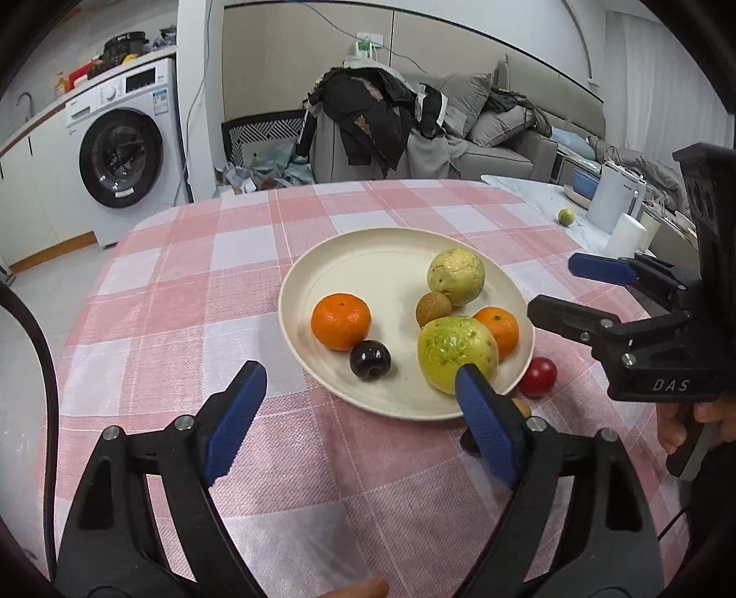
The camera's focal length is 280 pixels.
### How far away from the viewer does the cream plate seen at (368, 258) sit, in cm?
26.9 centimeters or so.

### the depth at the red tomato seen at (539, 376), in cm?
Looks like 15.5 centimeters.

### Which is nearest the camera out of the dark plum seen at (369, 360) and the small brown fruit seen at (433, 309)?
The dark plum, by the look of it.

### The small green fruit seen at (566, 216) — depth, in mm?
596 millimeters from the camera.

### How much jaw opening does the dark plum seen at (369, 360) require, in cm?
Around 2.5 centimeters, I'd say.

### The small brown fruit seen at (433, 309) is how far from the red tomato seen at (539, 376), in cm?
Close to 9.1 centimeters.

